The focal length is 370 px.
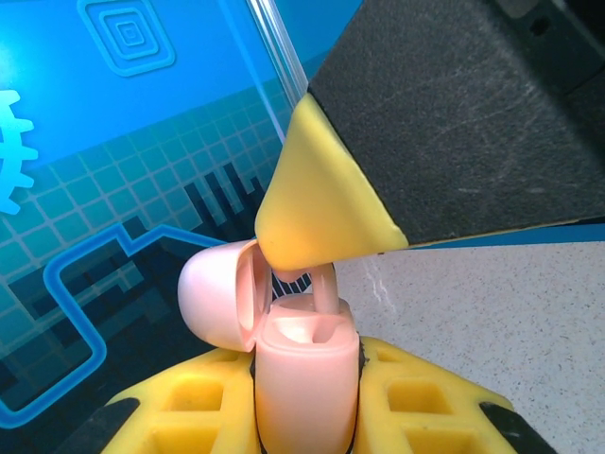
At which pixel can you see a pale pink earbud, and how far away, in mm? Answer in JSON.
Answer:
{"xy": [324, 282], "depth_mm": 86}

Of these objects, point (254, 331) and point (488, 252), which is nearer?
point (254, 331)

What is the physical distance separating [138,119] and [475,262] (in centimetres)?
57.3

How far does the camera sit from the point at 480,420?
6.1 cm

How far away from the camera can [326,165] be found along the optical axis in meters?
0.067

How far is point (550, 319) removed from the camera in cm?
42.7

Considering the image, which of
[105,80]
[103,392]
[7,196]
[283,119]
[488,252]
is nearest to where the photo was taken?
[7,196]

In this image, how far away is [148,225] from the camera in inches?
21.69

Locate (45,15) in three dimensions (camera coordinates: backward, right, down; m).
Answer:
(-0.483, -0.340, -0.279)

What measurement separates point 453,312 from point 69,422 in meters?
0.519

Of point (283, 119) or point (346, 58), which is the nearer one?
point (346, 58)

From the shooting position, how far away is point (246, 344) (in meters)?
0.077

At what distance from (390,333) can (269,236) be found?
1.580 feet

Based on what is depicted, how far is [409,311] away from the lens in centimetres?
54.9

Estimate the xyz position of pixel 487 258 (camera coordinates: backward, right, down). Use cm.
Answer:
(-58.7, 29.6, 5.2)

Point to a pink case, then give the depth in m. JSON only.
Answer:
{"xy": [304, 374], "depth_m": 0.068}

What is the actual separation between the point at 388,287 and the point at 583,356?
0.301 m

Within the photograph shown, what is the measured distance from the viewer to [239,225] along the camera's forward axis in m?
0.663

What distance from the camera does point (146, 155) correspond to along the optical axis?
0.559m
